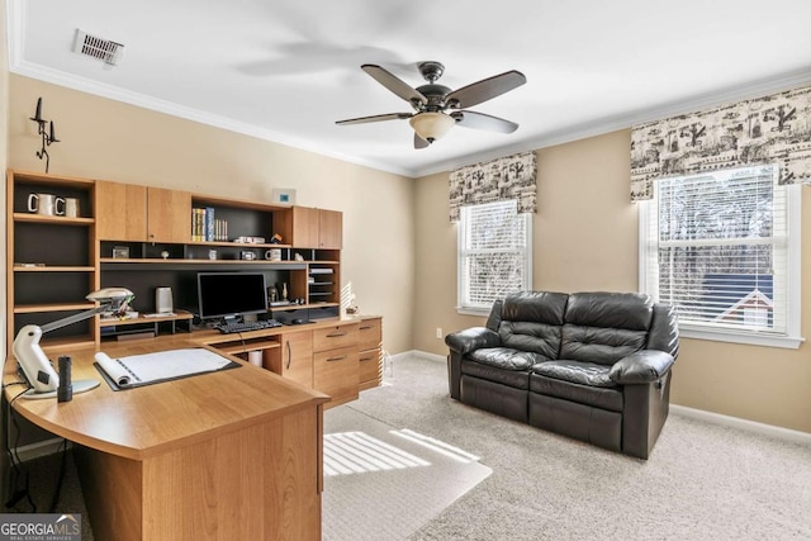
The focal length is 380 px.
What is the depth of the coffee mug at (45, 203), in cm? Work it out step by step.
Opposite edges: (26, 203), (65, 206)
Real size ≈ 24.9 cm
Apparent size = √((65 − 26)² + (206 − 203)²) = 39 px
Distance = focal length × real size ÷ apparent size = 380 × 24.9 ÷ 39 = 242.6 cm
